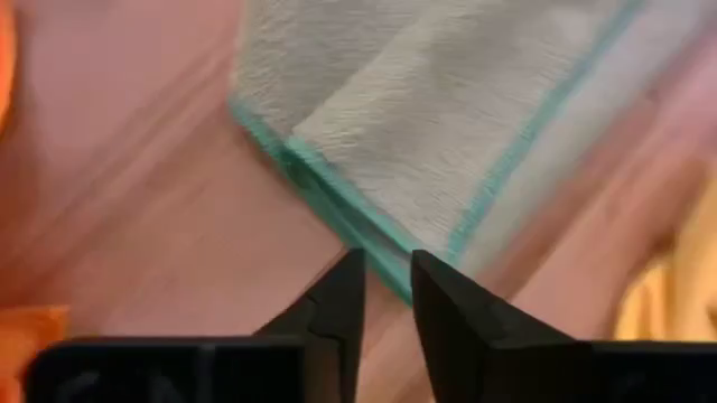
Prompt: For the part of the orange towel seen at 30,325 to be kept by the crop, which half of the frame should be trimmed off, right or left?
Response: right

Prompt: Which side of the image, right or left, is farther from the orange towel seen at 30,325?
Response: right

